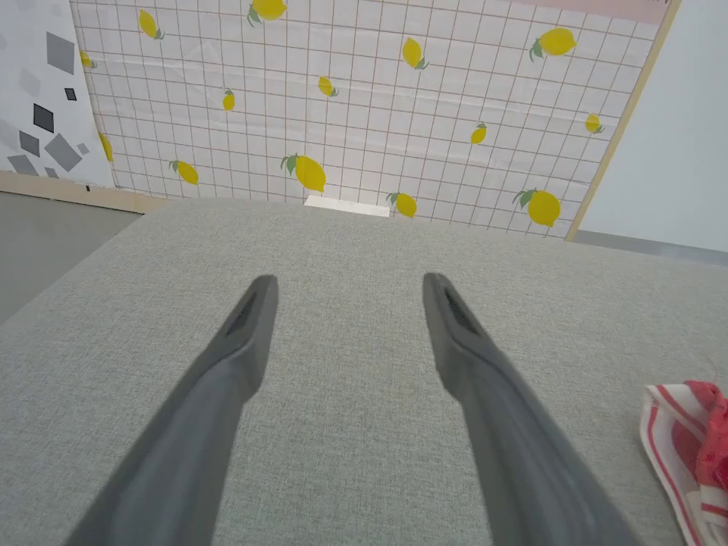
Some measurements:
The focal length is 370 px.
Of the lemon-patterned panel at <343, 98> and the spot at pixel <356, 338>, the one farther from the camera is the lemon-patterned panel at <343, 98>.
With the spot at pixel <91, 488> set to zero depth, the spot at pixel <67, 174> sits at 83 cm.
The camera sees the spot at pixel <128, 161> at a depth of 96 cm.
The spot at pixel <91, 488> and the lemon-patterned panel at <343, 98> are 83 cm apart.
From the camera's viewpoint, the closer of the spot at pixel <319, 423> and the spot at pixel <254, 317> is the spot at pixel <254, 317>.
The spot at pixel <633, 500> lies at a distance from the spot at pixel <254, 317> of about 24 cm.
